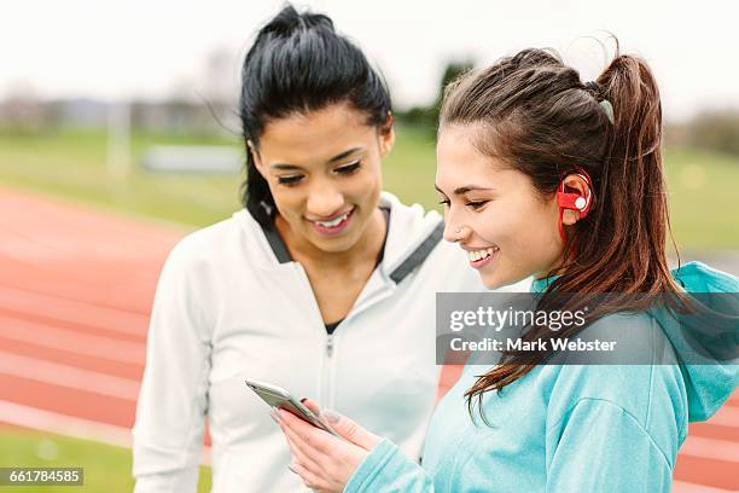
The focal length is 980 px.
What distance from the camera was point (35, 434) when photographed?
18.8ft

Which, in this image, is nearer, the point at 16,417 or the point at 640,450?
the point at 640,450

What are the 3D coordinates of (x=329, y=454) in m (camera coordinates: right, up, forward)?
(-0.07, -0.37, 1.74)

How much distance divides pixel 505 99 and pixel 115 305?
8.48m

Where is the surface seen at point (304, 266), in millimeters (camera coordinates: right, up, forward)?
(-156, -48, 2377)

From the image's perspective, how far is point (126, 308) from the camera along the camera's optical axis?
9562mm

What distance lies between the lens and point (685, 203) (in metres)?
22.7

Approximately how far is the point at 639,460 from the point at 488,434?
0.97ft

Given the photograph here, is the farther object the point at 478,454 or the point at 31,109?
the point at 31,109

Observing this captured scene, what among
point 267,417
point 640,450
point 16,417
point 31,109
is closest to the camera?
point 640,450

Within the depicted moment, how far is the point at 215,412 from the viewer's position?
2309 mm

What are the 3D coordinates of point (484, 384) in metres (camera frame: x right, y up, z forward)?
(0.20, -0.24, 1.68)

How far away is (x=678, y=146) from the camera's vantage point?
7.53ft

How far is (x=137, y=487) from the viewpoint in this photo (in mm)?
2279

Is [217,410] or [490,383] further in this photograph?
[217,410]

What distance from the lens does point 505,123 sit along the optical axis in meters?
1.66

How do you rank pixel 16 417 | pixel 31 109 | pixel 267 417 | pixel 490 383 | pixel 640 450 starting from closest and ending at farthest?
pixel 640 450
pixel 490 383
pixel 267 417
pixel 16 417
pixel 31 109

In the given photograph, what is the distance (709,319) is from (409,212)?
1.03 m

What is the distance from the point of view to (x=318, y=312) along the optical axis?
2283 millimetres

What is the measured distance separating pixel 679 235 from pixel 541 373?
55.1 feet

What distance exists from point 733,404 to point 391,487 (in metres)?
5.84

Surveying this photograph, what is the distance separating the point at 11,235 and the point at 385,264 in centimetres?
1364

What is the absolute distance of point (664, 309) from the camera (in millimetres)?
1524
